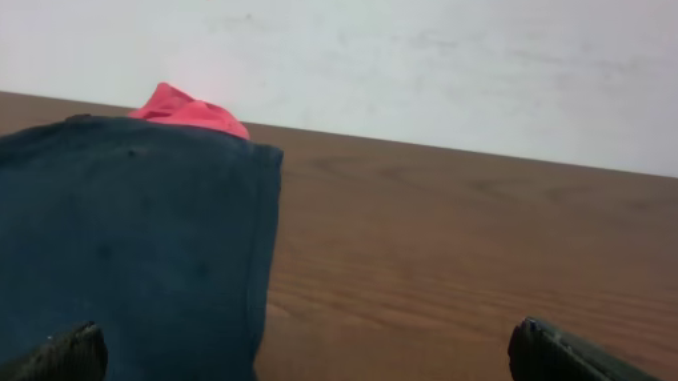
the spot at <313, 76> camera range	585 mm
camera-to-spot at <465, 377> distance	298 mm
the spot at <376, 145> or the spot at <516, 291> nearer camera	the spot at <516, 291>
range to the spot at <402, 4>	539 mm
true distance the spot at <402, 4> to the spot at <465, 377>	431 mm
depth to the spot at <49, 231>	279 mm
